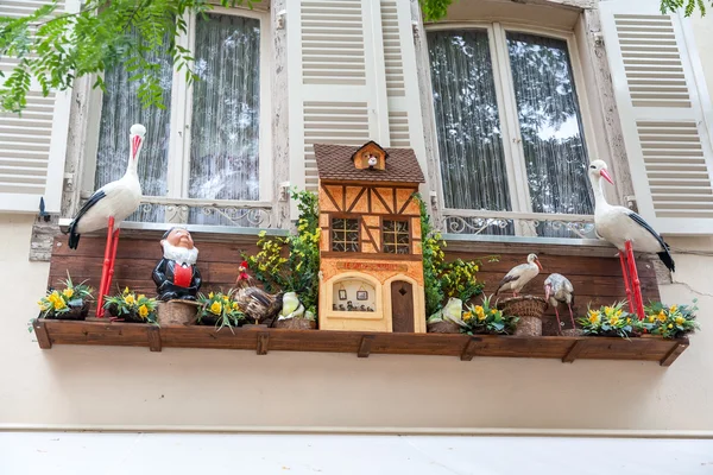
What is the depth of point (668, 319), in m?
4.449
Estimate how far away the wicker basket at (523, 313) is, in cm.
433.6
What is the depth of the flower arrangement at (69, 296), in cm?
399.8
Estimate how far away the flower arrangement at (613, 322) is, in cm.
434.0
